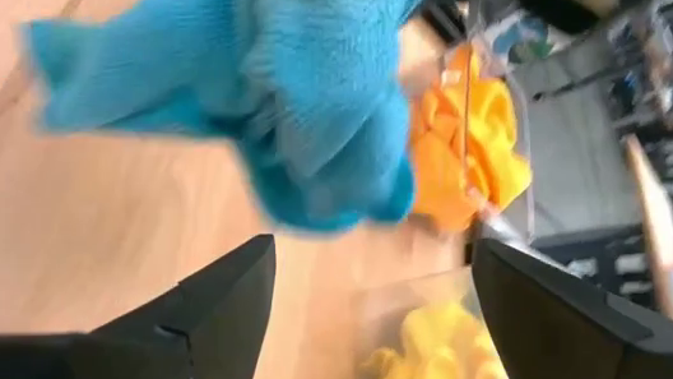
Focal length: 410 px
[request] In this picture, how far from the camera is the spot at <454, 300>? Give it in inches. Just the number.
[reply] 13.3
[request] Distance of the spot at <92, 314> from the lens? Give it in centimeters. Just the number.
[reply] 22.9
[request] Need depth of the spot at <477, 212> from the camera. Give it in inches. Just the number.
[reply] 17.3
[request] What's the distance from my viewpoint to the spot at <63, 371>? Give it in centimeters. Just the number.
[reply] 3.5
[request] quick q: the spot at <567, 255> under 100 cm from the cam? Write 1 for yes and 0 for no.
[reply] 0
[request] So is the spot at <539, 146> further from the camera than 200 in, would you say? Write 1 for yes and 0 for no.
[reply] 0
